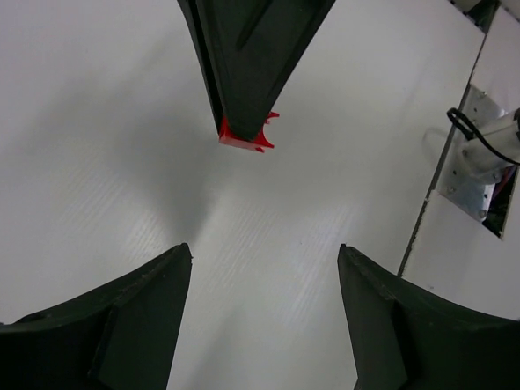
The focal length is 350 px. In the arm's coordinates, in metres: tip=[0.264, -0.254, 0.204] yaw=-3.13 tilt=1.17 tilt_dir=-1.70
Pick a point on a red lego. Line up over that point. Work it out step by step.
Red lego: pixel (260, 141)
Going straight down, the gripper lands at: (206, 285)
Offset right in the image ≈ -0.004 m
Offset up in the image ≈ 0.049 m
Image right, in the arm's axes = (cos(yaw), sin(yaw)) = (cos(-3.13), sin(-3.13)) = (-1.000, -0.012)
Image up, in the arm's axes = (-sin(yaw), cos(yaw)) = (0.012, -1.000)
Move = offset right * image right + offset up * image up = -0.004 * (-1.000, -0.012) + 0.049 * (0.012, -1.000) = (0.005, -0.049) m
Target = tip + move = (0.264, -0.254) + (0.005, -0.049) = (0.269, -0.303) m
Length of the move = sqrt(0.005^2 + (-0.049)^2) = 0.049 m
Lined up before moving (within 0.02 m)? 0.049 >= 0.02, so no
